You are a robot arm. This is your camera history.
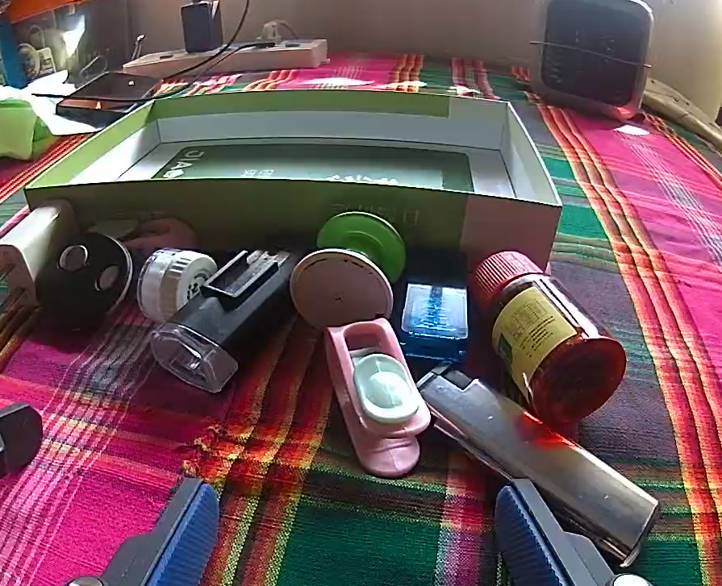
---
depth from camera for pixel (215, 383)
14.3 cm
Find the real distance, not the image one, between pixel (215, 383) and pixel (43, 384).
7.1 cm
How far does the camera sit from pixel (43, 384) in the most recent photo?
15.0 cm
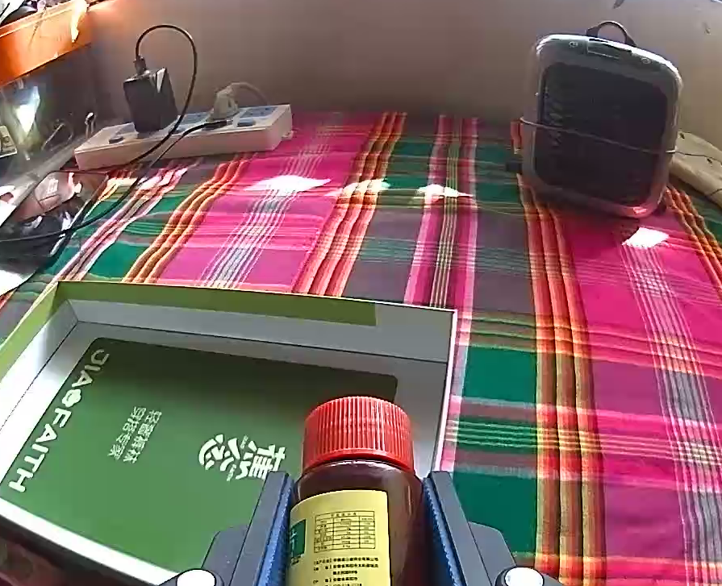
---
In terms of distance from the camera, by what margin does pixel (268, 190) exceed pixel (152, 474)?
20.5 cm
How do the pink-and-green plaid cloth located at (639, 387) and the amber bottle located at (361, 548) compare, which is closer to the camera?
the amber bottle
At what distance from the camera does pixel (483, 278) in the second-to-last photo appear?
16.4 cm
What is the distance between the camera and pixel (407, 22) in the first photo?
61.8 cm
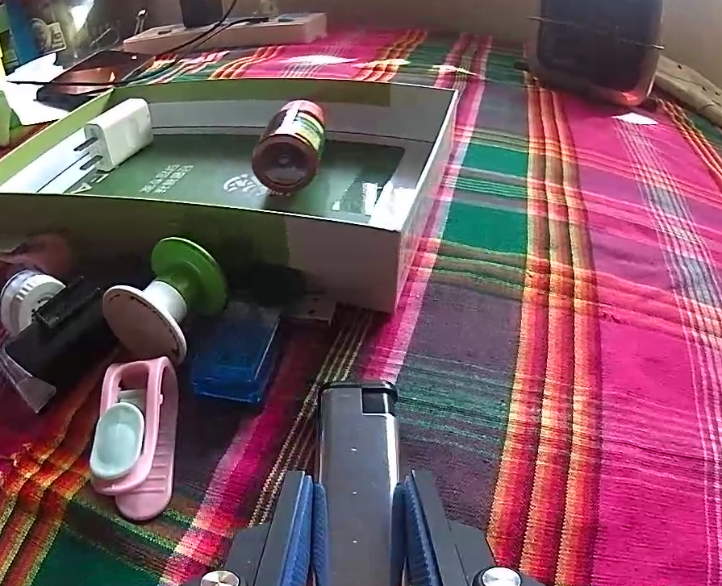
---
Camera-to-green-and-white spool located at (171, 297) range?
15.2 cm
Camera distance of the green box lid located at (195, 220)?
17.1 cm
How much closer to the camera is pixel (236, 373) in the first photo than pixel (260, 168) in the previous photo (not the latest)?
28.8 cm
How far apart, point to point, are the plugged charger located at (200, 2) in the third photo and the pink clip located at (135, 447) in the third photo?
58.9 cm
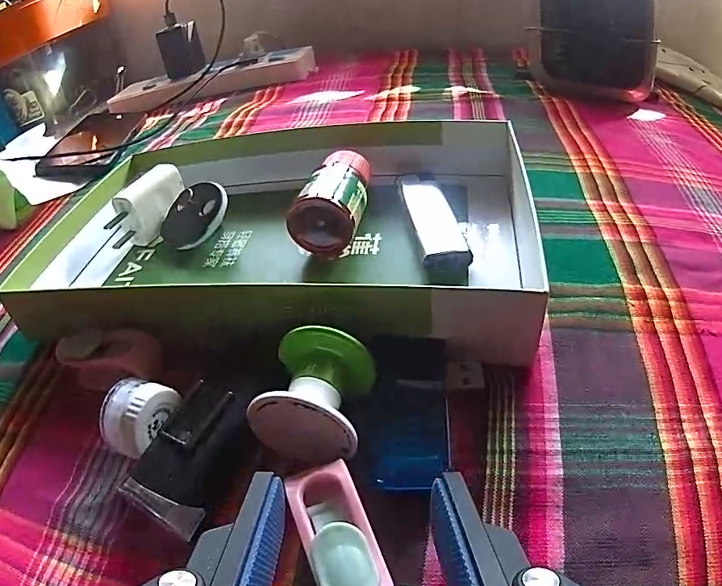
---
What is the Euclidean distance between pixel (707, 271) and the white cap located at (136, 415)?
25.5 cm
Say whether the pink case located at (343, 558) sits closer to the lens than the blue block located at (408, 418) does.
yes
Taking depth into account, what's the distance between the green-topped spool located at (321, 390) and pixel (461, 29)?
58.2 cm
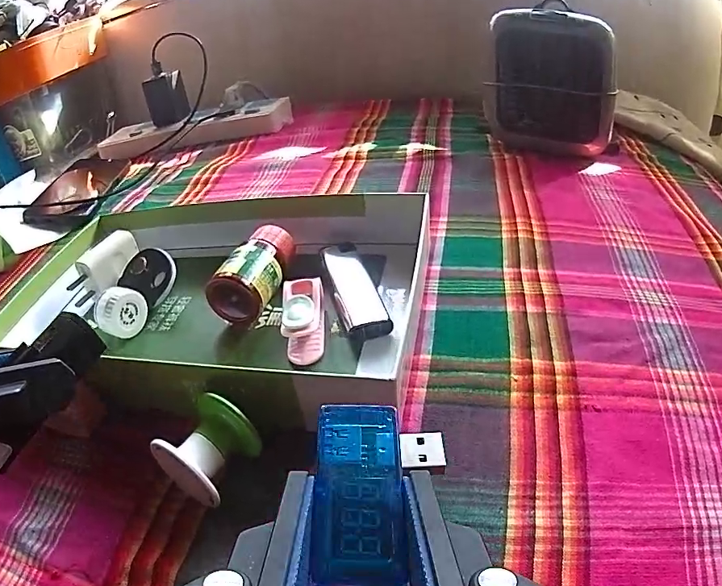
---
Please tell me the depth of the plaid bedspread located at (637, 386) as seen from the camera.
19.7 cm
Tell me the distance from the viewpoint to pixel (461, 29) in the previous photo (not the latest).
56.8 cm
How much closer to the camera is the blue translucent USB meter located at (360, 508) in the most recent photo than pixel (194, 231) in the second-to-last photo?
14.0 cm
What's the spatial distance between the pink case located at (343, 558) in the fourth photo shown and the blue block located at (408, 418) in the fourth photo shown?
5.1 cm
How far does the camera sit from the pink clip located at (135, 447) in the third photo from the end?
11.0 cm
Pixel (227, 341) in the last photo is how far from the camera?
25.0 cm
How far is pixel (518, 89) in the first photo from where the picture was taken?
49.5 cm
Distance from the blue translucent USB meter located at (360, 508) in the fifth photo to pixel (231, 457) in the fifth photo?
9.9 cm
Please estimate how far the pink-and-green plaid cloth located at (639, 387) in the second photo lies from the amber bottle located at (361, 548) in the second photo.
20.3 cm
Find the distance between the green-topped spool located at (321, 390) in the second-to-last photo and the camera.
14.4 cm
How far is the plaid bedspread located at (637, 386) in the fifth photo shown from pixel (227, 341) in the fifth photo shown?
20.3 cm
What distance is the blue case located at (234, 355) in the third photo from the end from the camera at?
14.4 cm
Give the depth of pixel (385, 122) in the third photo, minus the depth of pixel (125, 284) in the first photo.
10.5 cm
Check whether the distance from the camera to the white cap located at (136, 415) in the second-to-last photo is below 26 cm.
yes
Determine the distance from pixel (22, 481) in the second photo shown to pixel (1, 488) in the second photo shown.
1.5 cm
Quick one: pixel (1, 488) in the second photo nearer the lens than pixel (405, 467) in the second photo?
no
